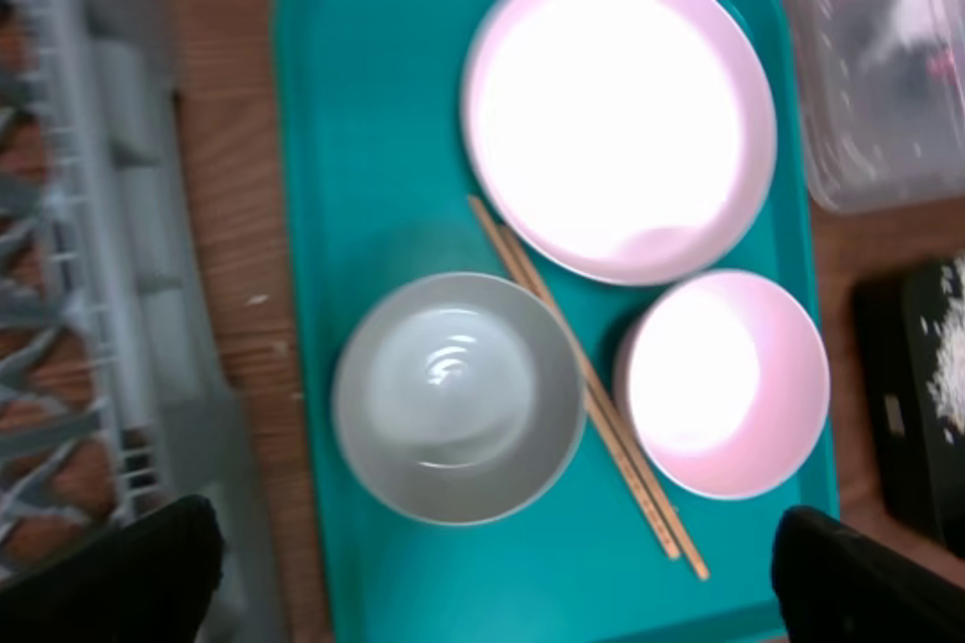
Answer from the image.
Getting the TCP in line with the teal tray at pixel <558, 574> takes 0.035 metres right and 0.203 metres down.
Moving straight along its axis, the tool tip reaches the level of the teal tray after 0.164 metres.
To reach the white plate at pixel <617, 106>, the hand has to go right.
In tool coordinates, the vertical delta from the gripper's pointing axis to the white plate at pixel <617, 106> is 0.037 metres up.
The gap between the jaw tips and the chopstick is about 0.252 metres.
